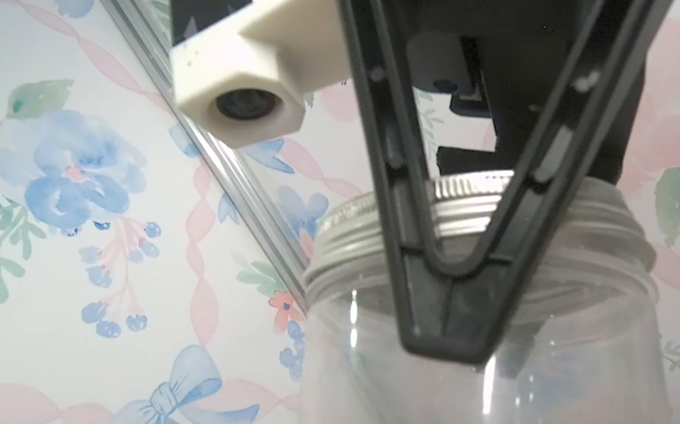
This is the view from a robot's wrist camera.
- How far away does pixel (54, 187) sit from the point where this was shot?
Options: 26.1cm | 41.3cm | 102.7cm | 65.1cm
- 65.1cm
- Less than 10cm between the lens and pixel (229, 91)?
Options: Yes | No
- No
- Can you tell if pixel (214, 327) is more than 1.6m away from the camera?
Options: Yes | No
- No
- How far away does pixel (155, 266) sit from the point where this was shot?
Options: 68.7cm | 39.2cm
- 68.7cm
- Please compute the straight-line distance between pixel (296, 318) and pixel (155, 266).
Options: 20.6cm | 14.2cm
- 20.6cm
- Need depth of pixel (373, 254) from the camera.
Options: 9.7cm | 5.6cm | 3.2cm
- 9.7cm
